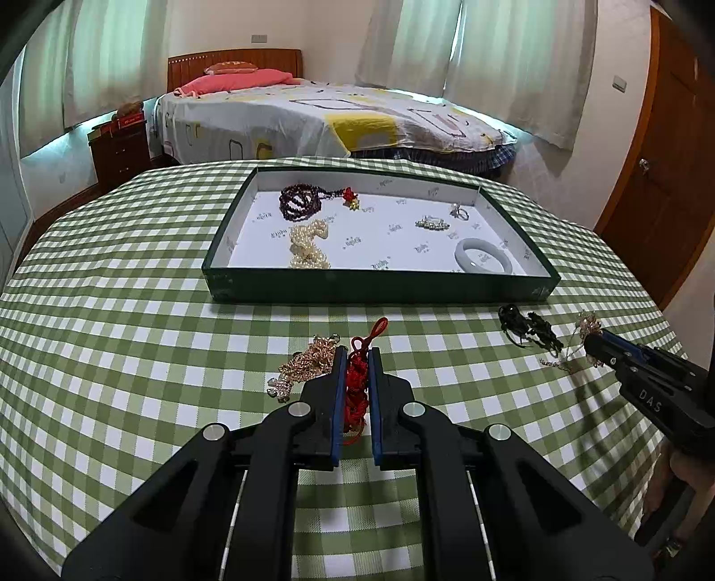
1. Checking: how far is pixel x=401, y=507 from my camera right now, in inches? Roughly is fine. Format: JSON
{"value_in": 4}
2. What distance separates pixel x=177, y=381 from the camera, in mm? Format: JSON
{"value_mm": 147}
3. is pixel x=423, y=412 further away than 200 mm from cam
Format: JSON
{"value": false}
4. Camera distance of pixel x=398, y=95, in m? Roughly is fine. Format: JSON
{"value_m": 1.44}
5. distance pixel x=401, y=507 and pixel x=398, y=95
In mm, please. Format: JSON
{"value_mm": 1916}
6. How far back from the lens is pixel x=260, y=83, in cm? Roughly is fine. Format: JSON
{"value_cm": 152}
